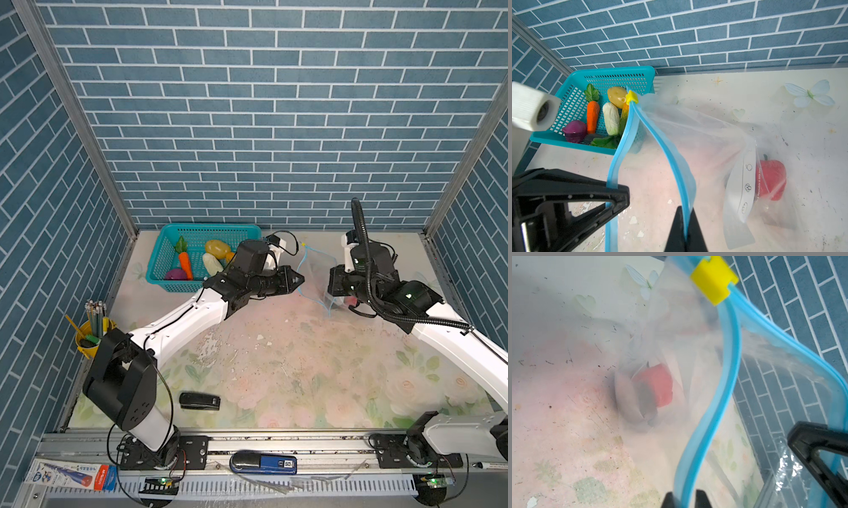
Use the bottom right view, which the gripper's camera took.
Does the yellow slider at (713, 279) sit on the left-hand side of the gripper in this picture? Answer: no
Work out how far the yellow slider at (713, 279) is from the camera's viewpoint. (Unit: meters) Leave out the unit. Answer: 0.065
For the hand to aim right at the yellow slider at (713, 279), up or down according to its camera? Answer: up
